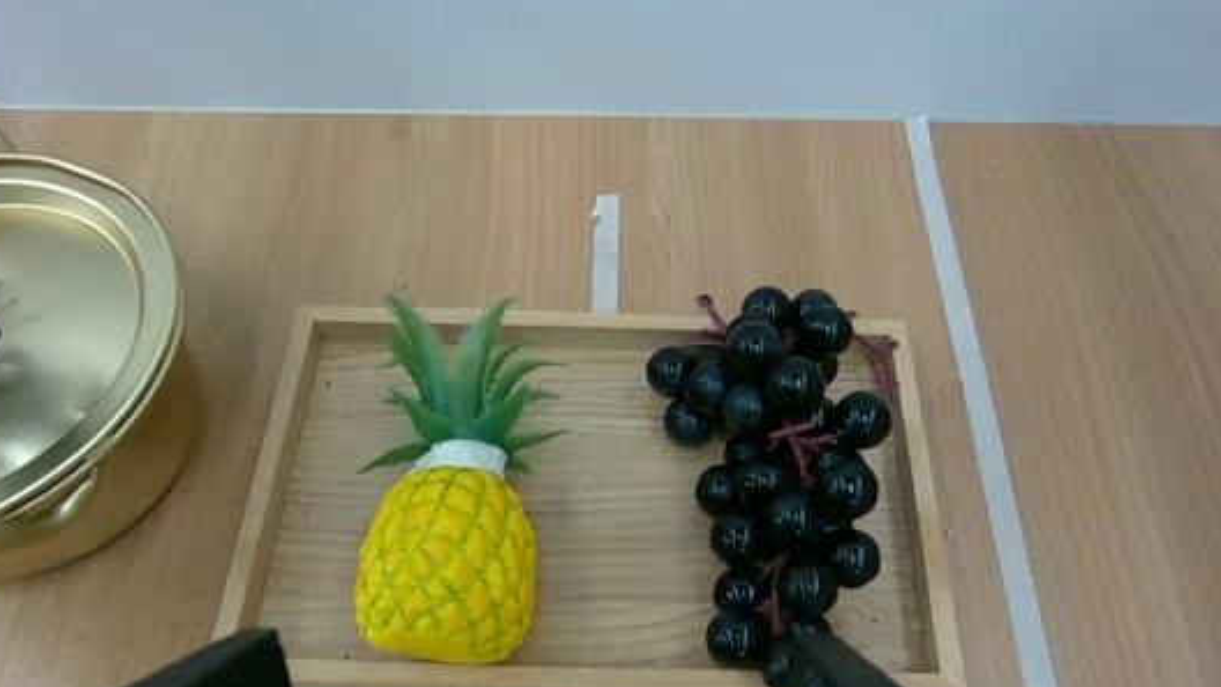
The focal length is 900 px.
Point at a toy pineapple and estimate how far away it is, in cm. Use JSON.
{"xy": [449, 544], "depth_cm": 28.3}
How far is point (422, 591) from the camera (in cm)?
27.7
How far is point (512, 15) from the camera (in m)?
0.425
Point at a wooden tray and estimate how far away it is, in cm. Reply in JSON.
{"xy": [331, 535], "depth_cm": 34.5}
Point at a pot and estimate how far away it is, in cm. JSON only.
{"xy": [21, 394], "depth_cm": 30.1}
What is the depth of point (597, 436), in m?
0.369
